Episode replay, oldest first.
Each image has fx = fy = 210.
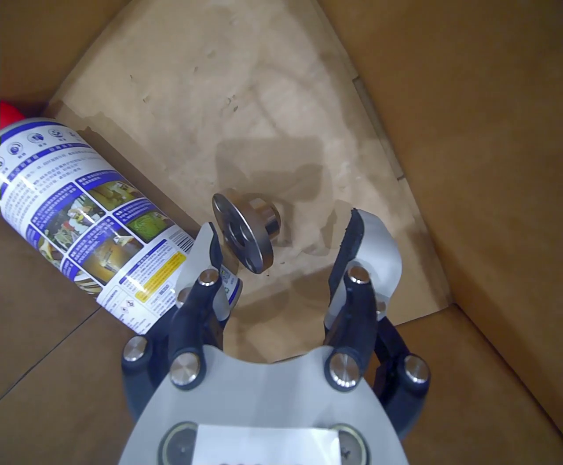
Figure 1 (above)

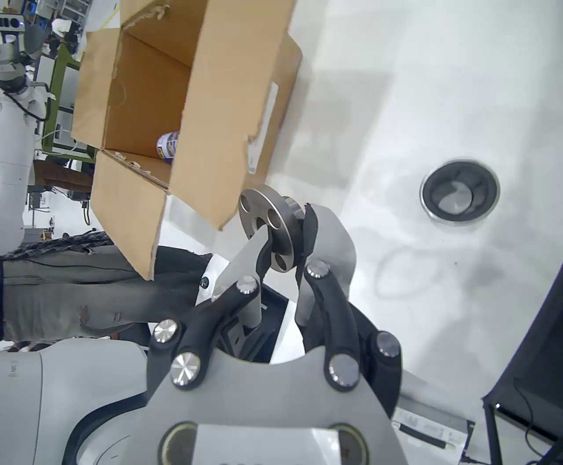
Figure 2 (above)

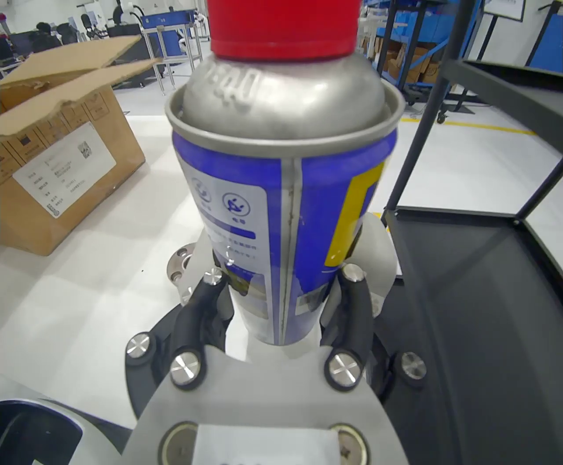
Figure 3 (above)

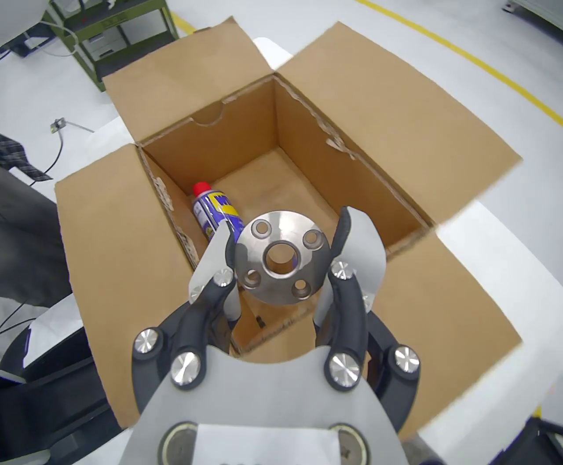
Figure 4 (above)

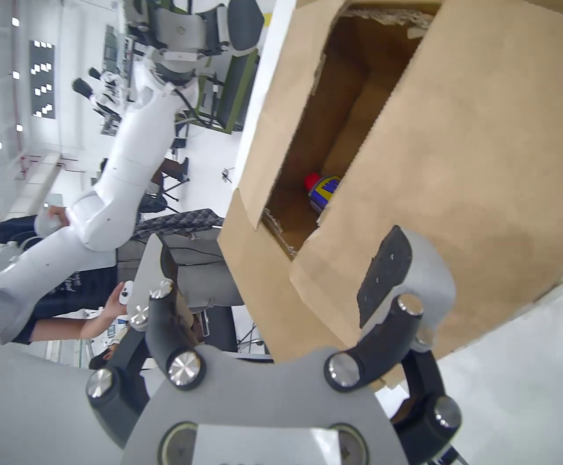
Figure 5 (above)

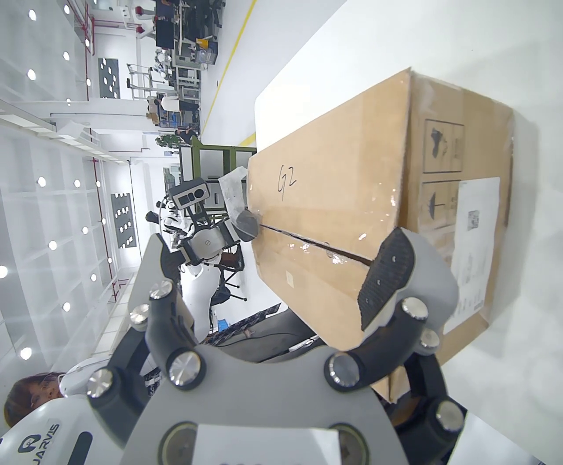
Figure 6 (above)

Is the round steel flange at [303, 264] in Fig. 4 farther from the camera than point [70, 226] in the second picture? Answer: No
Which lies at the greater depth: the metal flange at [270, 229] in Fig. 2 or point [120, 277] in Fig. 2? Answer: Point [120, 277] in Fig. 2
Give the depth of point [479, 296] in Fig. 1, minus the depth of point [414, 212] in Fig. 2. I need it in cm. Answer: -12.0 centimeters
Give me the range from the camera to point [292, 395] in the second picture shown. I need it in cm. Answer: 5.2 centimeters
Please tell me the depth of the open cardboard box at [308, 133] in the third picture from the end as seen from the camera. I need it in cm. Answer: 31.3 centimeters
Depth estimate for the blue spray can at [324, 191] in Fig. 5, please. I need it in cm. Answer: 31.7 centimeters
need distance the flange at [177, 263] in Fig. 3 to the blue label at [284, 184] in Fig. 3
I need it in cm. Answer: 21.0 centimeters
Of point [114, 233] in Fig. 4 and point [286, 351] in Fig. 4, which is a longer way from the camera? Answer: Point [114, 233] in Fig. 4
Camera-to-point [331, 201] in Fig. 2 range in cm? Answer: 29.0 centimeters
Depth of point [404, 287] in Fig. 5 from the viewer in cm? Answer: 7.2 centimeters
